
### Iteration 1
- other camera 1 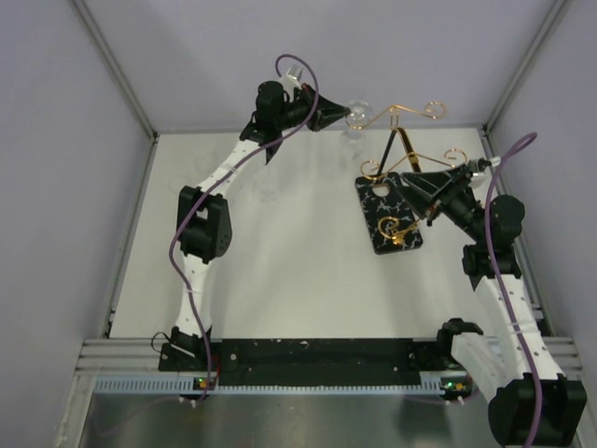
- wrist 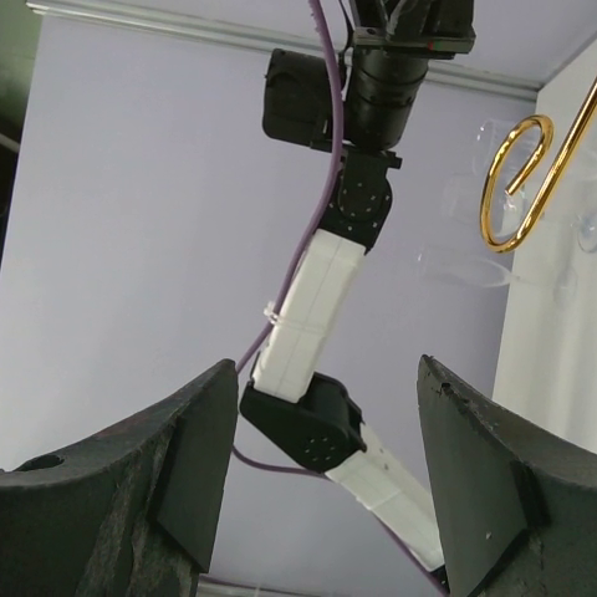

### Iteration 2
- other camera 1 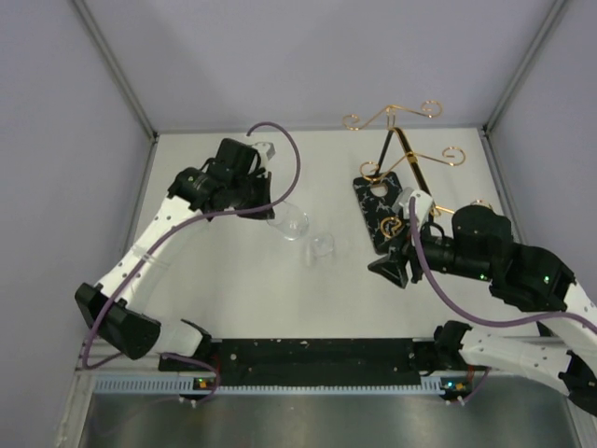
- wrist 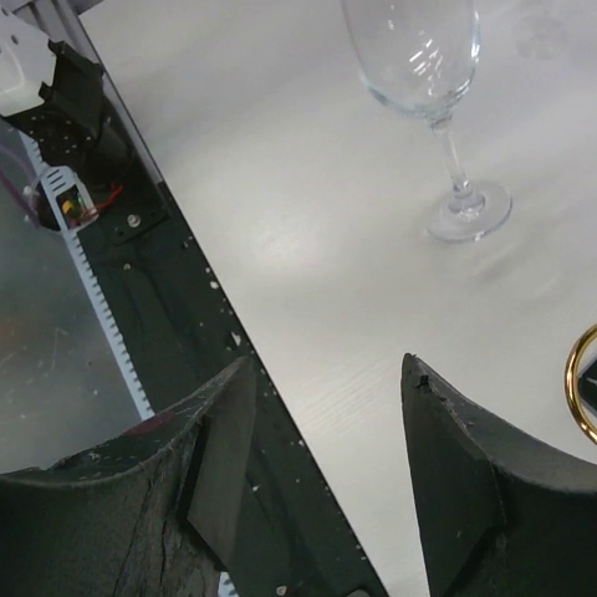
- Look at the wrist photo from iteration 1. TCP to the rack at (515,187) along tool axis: 8.1 centimetres.
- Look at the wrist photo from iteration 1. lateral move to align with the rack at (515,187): Right: 7.4 centimetres.
